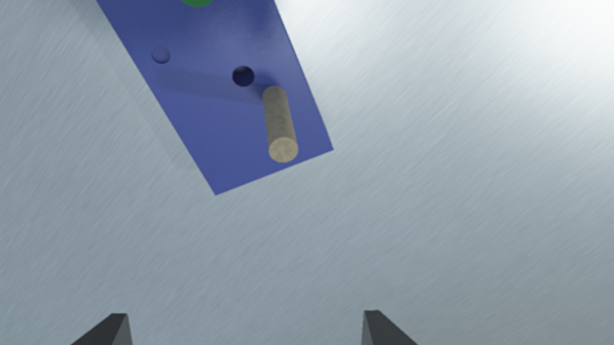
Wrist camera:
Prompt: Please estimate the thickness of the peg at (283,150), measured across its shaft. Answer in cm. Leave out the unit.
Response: 1.4

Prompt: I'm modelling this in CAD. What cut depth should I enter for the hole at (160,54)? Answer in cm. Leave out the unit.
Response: 0.3

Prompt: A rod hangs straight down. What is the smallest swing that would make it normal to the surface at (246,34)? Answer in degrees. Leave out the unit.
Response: 0

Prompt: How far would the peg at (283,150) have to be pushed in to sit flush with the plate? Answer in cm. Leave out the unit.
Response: 6.2

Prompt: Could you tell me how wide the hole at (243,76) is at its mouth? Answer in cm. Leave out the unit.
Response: 1.3

